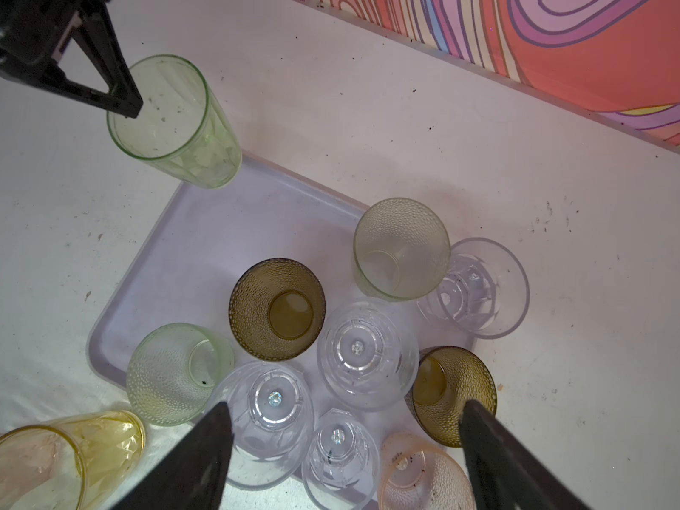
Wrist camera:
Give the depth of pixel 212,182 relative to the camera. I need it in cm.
That's 26 centimeters.
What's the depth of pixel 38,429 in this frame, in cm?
Around 22 centimeters.
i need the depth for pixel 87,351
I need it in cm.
Around 30 centimeters.
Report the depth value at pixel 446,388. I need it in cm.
Its depth is about 31 centimeters.
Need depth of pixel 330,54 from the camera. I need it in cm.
Depth: 42 centimeters.
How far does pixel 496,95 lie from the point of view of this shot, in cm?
Somewhere near 42 centimeters.
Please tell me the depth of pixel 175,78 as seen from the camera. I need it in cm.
Somewhere near 22 centimeters.
